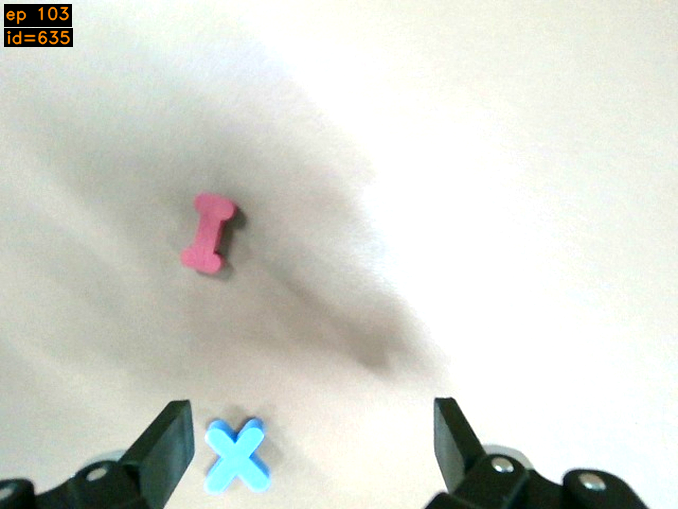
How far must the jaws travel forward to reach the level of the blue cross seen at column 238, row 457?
about 0.7 inches
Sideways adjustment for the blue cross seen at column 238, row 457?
left: 1.4 inches
